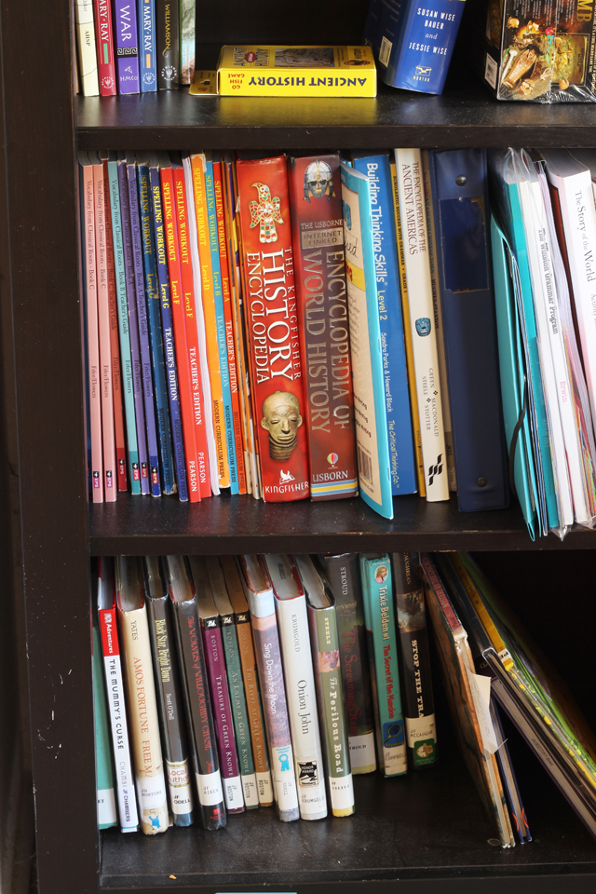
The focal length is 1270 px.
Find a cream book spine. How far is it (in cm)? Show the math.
Pixel: (423, 319)
Edge pixels: (406, 149), (440, 498)
Apparent span = √((440 - 406)² + (498 - 149)²) = 351 px
Physical span ≈ 28.4 cm
Depth = focal length · physical span / apparent span = 1270 · 28.4 / 351 = 102.8 cm
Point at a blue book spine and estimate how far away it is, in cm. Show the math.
Pixel: (366, 344)
Edge pixels: (352, 168), (380, 514)
Apparent span = √((380 - 352)² + (514 - 168)²) = 347 px
Physical span ≈ 27.8 cm
Depth = focal length · physical span / apparent span = 1270 · 27.8 / 347 = 101.7 cm
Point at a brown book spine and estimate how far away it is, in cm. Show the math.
Pixel: (324, 324)
Edge pixels: (313, 156), (335, 497)
Apparent span = √((335 - 313)² + (497 - 156)²) = 342 px
Physical span ≈ 27.7 cm
Depth = focal length · physical span / apparent span = 1270 · 27.7 / 342 = 102.9 cm
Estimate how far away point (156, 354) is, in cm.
103.4
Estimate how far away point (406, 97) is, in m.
1.016
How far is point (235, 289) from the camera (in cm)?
103.3
